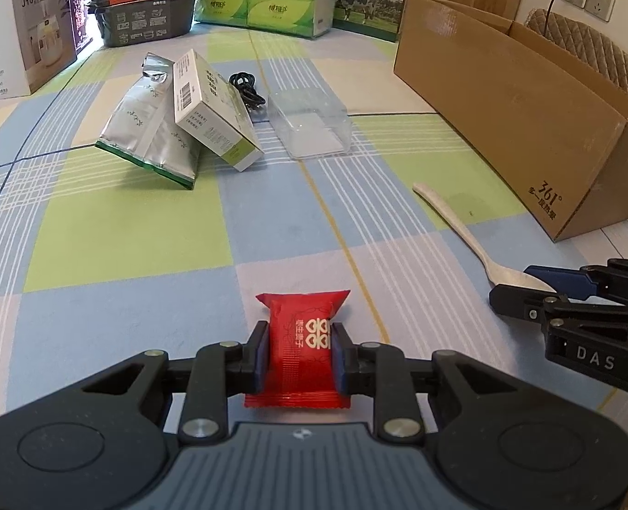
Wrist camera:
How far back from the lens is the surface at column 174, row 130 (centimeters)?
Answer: Estimated at 24.3 centimeters.
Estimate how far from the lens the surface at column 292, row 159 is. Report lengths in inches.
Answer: The surface at column 292, row 159 sits about 11.0 inches away.
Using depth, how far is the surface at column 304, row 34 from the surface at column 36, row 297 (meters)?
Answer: Straight line: 0.549 meters.
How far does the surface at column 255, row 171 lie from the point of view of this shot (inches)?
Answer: 10.4 inches from the camera.
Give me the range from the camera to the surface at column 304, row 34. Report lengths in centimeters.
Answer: Depth: 49.9 centimeters.
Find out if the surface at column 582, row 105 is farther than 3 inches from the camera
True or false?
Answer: true
